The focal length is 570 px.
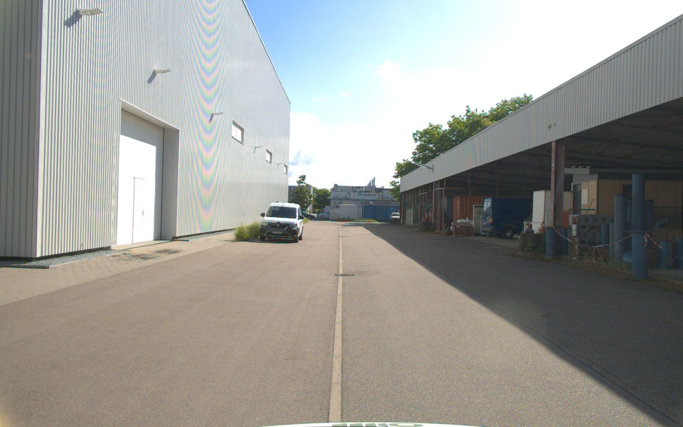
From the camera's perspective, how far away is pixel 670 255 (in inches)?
600

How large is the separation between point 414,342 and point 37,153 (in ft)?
33.4

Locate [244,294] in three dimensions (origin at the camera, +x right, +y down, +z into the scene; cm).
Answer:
(-185, 145, 1040)

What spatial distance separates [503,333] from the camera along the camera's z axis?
7.28 metres

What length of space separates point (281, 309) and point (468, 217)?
32.9m

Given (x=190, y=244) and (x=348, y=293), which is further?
(x=190, y=244)

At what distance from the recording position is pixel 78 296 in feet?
30.2

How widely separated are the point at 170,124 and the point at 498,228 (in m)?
19.3

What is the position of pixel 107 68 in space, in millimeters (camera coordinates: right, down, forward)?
(-6856, -3866, 16440)

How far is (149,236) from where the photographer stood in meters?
22.3

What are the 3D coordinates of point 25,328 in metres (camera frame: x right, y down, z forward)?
(-3.82, 1.34, 6.82)

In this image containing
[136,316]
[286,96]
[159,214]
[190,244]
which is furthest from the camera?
[286,96]

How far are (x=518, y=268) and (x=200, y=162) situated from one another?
17111mm

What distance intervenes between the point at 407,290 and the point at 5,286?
7.27 m

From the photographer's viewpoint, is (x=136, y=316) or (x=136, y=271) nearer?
(x=136, y=316)

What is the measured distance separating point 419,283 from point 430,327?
192 inches

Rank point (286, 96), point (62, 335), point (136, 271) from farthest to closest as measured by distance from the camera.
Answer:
point (286, 96) > point (136, 271) > point (62, 335)

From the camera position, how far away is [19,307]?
798 centimetres

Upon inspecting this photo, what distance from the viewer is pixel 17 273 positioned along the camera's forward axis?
11.7 meters

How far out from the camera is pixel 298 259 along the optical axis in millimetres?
18591

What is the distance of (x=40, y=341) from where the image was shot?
623cm

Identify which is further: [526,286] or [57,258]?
[57,258]

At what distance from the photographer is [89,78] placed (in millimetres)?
15302
